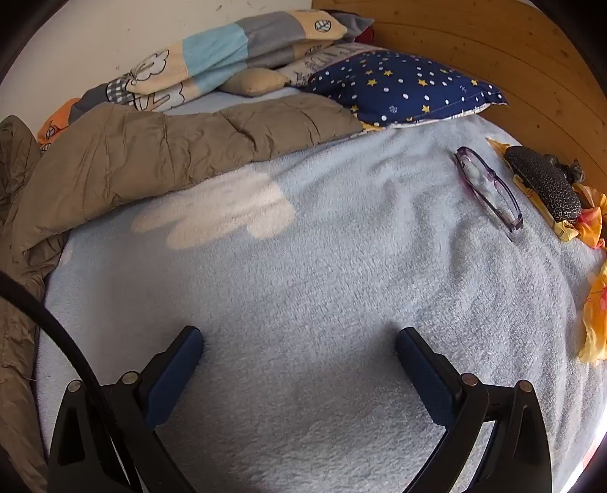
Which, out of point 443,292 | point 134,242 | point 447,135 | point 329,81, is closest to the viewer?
point 443,292

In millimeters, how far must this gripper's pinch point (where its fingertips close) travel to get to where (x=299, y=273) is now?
29

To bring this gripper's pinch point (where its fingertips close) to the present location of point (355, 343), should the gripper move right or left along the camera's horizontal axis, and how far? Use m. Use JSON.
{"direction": "right", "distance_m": 0.027}

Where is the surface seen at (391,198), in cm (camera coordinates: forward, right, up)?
(16.6, 7.2, 4.7)

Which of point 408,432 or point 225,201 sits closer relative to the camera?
point 408,432

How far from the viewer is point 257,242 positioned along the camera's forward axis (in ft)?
0.469

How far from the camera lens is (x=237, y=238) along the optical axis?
145 mm

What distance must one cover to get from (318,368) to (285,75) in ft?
1.749

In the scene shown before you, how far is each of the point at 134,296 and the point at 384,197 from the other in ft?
0.617

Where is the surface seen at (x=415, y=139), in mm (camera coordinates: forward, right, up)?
(226, 139, 142)

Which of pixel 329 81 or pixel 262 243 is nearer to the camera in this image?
pixel 262 243

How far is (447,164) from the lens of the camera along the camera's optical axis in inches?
7.77

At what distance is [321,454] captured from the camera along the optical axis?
0.248 ft

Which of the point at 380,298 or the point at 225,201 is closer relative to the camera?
the point at 380,298

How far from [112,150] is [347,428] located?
0.252 metres

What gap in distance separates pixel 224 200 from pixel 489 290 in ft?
0.660

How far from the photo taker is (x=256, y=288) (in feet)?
0.407

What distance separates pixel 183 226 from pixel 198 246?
0.082ft

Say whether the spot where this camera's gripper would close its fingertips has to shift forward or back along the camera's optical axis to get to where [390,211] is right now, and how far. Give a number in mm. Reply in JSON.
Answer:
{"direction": "forward", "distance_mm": 29}

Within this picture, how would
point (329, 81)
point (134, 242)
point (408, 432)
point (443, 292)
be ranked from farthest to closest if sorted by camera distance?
1. point (329, 81)
2. point (134, 242)
3. point (443, 292)
4. point (408, 432)

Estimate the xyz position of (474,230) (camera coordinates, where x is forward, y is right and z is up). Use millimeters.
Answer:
(146, 139, 23)

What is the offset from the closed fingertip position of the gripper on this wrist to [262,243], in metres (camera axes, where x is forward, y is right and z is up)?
(0.013, -0.023, 0.047)

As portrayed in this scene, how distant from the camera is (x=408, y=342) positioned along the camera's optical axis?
92mm

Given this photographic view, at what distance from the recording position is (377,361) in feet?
0.332

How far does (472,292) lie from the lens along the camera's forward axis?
0.389 ft

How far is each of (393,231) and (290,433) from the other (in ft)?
0.439

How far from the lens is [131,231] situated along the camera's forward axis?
0.150m
